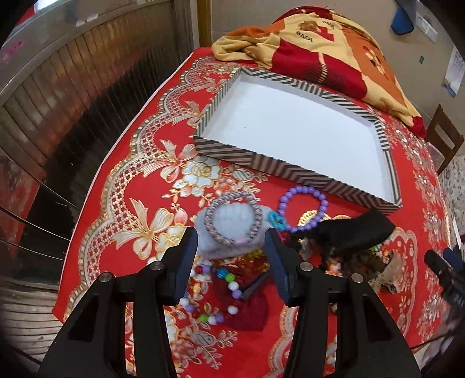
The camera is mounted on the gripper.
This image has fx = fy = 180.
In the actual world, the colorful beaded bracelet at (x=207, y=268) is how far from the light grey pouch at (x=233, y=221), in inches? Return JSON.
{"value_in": 2.2}
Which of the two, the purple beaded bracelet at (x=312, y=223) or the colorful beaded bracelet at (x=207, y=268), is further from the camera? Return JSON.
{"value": "purple beaded bracelet"}
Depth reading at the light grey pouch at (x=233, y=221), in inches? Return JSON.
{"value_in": 6.6}
